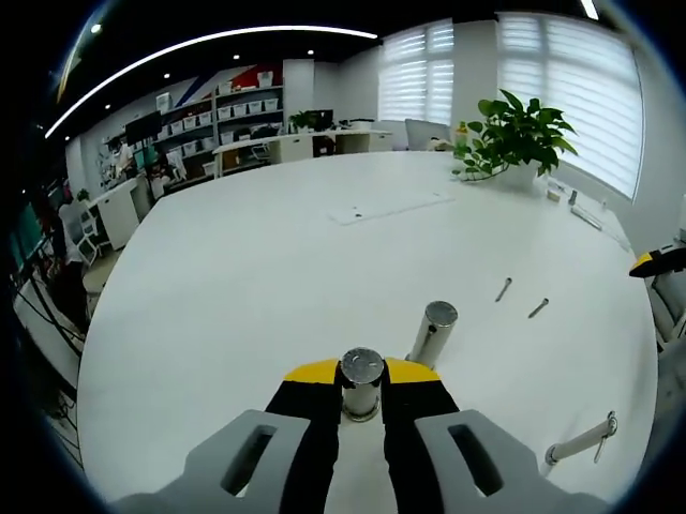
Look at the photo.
Estimate how far from the lens point column 241, row 112 is. In m, please. No need to be exact.
3.5 meters
Are the camera and point column 372, row 317 separated by more than 0.1 meters?
Yep
In the actual world, point column 420, row 146 is how far from point column 272, row 137 (m)? No need to be exact.
1.9 meters
Of point column 426, row 166 and point column 272, row 137, which lies nearer to the camera?
Point column 426, row 166
